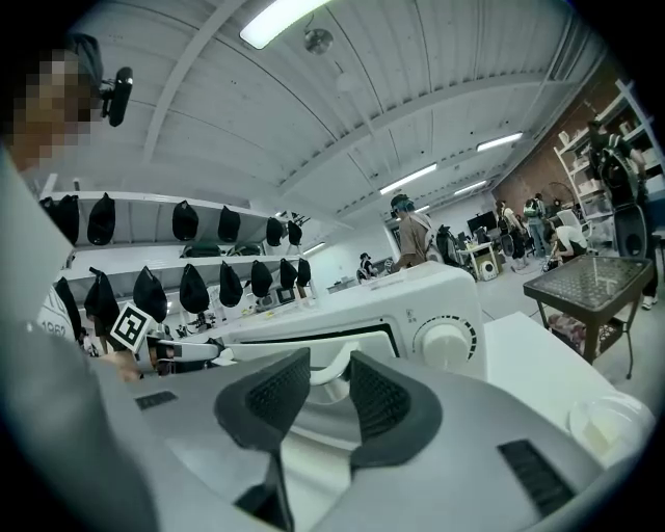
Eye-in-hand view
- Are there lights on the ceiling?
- Yes, several long lights are on the ceiling.
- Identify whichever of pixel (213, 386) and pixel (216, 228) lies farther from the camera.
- pixel (216, 228)
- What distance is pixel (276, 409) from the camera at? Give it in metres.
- 0.066 meters
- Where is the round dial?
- The round dial is on the front of the white appliance.
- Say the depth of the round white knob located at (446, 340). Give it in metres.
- 0.099 meters
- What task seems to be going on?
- Someone seems to be using a hand-held gripper to work the handle of a white appliance.
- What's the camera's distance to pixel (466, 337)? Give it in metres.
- 0.097 meters
